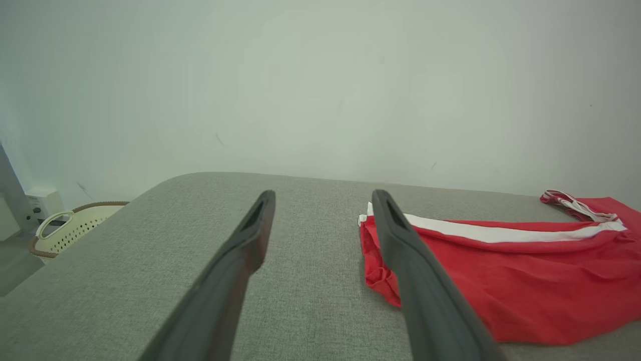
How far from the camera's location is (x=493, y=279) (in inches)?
9.11

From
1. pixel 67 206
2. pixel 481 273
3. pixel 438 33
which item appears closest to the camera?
pixel 481 273

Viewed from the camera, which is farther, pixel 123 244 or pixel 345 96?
pixel 345 96

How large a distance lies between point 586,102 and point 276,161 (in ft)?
2.52

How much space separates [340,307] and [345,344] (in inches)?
1.27

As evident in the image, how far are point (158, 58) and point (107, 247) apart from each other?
1.465 feet

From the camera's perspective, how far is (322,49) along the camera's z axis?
525 mm

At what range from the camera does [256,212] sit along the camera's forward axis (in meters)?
0.09

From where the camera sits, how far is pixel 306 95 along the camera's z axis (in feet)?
1.84

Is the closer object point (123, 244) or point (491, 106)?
point (123, 244)

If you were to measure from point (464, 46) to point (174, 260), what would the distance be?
648 millimetres

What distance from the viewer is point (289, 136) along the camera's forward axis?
0.60 metres

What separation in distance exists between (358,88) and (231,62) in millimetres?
291

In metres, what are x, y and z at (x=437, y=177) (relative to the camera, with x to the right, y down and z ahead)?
(0.309, 0.011, 0.633)

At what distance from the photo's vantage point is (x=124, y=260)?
0.26 m

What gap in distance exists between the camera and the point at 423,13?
49.4 centimetres

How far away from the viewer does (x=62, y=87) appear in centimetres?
56.9

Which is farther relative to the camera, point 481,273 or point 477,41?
point 477,41

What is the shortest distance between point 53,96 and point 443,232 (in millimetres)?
905

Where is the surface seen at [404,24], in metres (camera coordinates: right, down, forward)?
(0.180, -0.312, 0.502)

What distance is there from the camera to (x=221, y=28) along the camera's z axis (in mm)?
517

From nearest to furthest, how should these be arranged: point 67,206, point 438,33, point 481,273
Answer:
point 481,273, point 438,33, point 67,206

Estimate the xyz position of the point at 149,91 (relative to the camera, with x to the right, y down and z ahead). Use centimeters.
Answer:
(-39.9, -19.4, 56.8)
